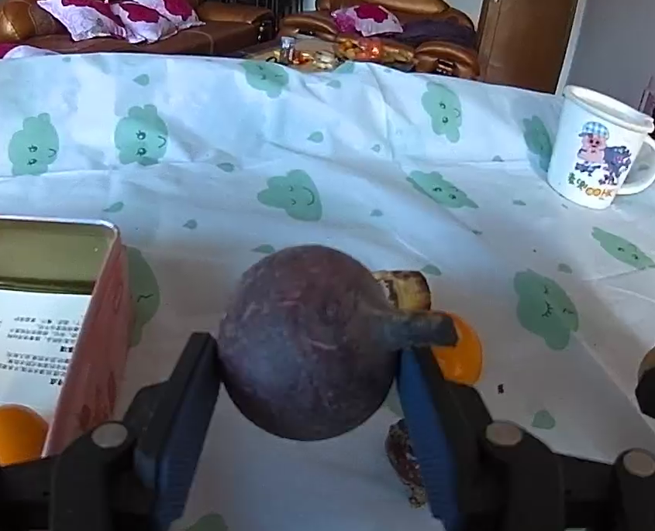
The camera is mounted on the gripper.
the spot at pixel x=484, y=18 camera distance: 3.803 metres
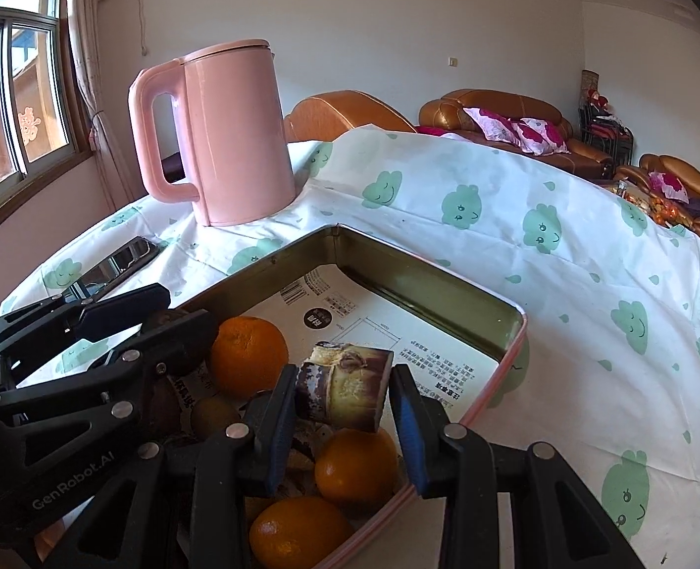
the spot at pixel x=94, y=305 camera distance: 0.109 metres
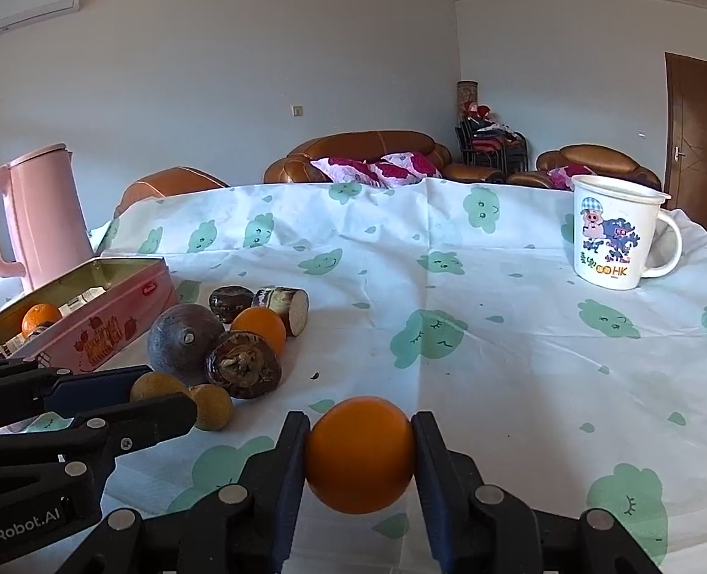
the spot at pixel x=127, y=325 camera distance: 0.269 metres
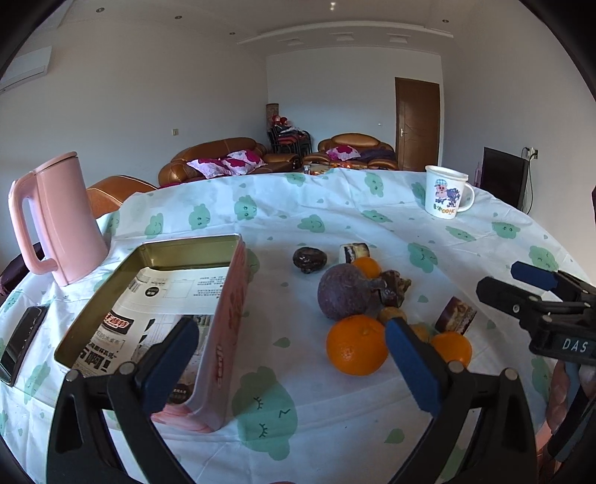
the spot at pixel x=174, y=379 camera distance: 0.074 metres
